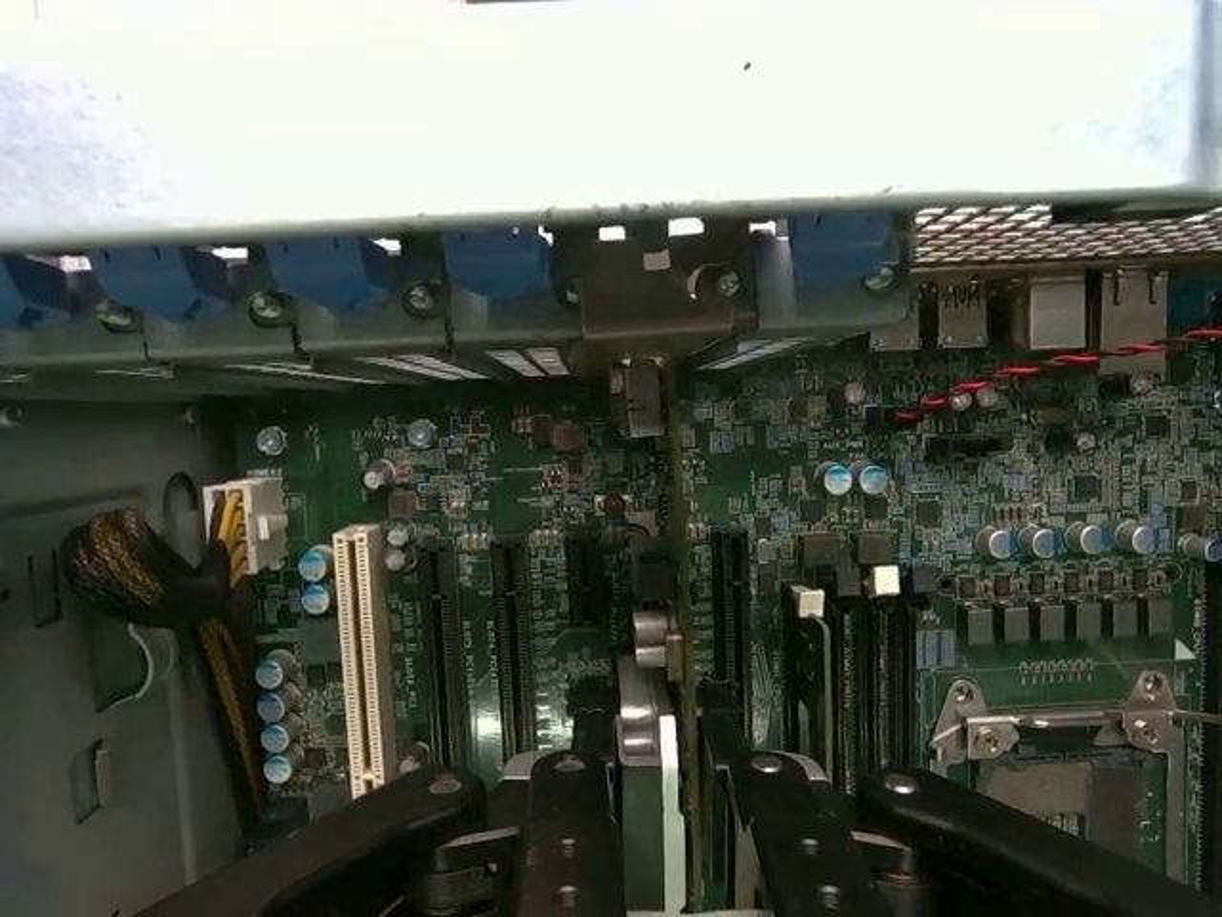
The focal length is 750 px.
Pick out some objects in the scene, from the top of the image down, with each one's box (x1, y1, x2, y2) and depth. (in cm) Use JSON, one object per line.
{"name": "green motherboard", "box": [237, 346, 1222, 881], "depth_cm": 21.4}
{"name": "black yellow power cable", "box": [63, 493, 265, 825], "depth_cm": 14.2}

